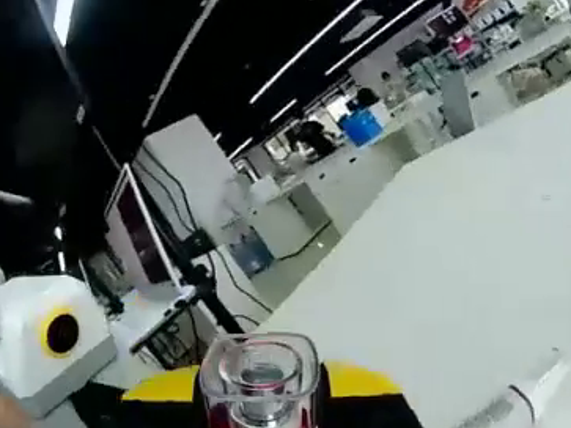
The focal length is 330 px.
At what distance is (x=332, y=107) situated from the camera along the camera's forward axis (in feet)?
17.021

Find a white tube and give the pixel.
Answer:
(519, 405)

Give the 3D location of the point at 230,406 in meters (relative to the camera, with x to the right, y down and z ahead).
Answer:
(-0.016, 0.059, 0.089)

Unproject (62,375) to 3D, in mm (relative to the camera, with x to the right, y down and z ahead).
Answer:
(-114, 84, 128)

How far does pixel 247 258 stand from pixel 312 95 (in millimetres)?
2957

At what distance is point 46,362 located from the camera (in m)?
0.119

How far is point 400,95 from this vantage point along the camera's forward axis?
4797 millimetres

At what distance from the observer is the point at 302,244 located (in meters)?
3.868

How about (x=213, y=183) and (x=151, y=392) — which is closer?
(x=151, y=392)

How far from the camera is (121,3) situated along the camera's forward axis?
198.4 cm

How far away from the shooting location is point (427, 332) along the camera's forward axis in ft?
0.974

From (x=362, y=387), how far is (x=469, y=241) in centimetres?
38.0

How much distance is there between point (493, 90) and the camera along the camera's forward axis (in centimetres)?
170.3

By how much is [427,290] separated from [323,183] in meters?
2.698

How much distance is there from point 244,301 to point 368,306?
1675 millimetres

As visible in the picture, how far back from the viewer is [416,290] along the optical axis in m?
0.382

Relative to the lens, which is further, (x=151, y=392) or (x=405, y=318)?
(x=405, y=318)

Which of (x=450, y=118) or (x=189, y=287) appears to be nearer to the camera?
(x=189, y=287)
